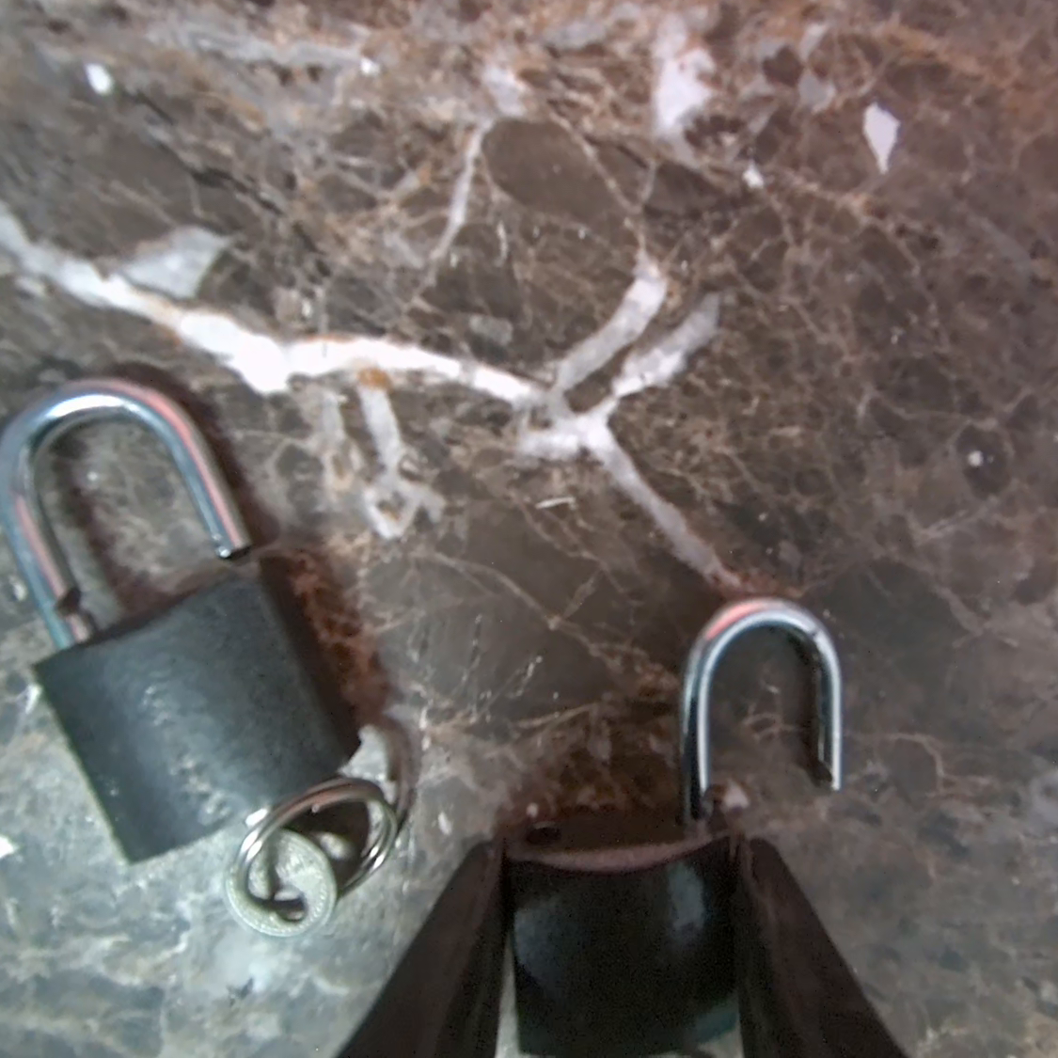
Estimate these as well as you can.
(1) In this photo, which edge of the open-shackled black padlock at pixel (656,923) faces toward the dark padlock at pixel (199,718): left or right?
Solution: left
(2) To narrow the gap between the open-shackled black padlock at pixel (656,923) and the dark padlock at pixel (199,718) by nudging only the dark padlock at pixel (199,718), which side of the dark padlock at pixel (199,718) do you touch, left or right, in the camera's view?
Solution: left
